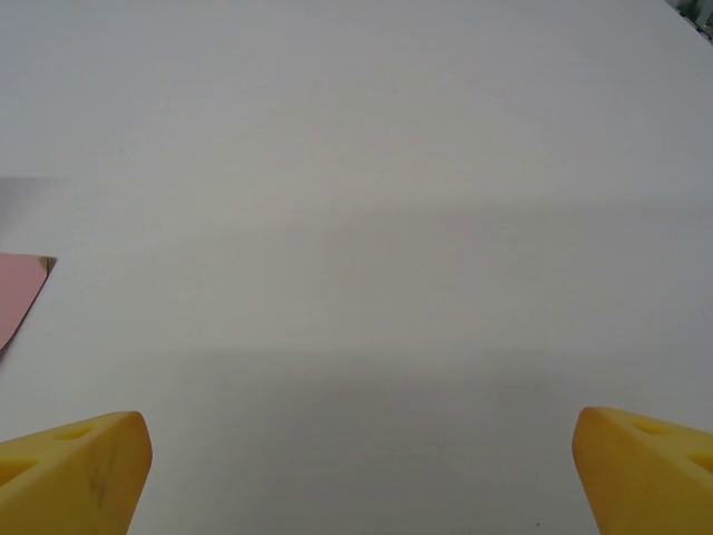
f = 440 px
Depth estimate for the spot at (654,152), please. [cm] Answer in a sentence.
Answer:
The camera is separated from the spot at (654,152) by 23.2 cm.
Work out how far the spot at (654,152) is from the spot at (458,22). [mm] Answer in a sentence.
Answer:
The segment joining the spot at (654,152) and the spot at (458,22) has a length of 183 mm.
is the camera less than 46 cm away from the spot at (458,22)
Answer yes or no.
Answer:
Yes
